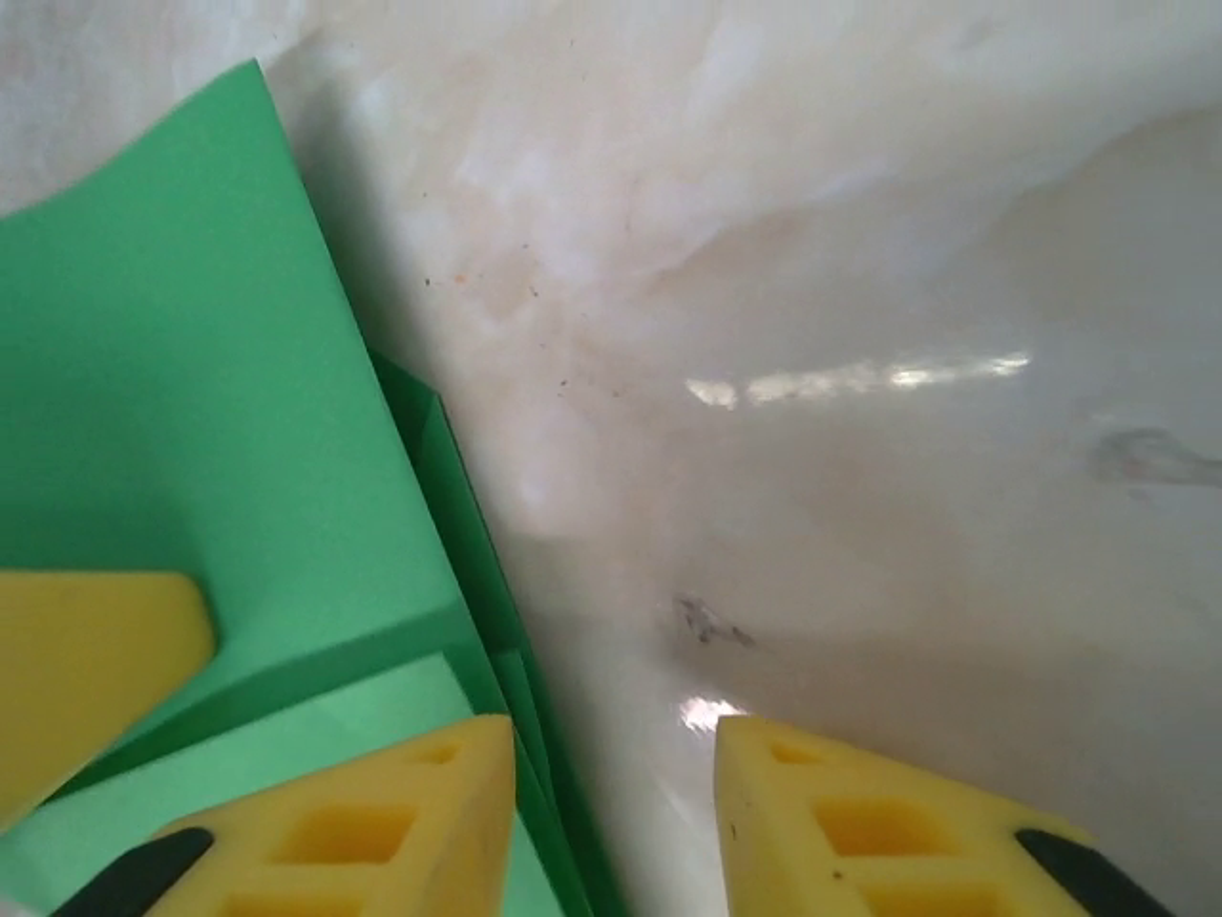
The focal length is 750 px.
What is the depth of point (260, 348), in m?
0.116
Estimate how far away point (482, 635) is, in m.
0.121
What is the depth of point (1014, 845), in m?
0.061
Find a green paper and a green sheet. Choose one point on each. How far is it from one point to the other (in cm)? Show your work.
Green paper: at (197, 428), depth ~ 11.8 cm
Green sheet: at (73, 835), depth ~ 11.2 cm
Gap across the image ~ 6.4 cm
Depth gap = 11.8 - 11.2 = 0.6 cm
Straight-line distance = sqrt(gap across the image**2 + depth gap**2) = sqrt(6.4**2 + 0.6**2) = 6.4 cm
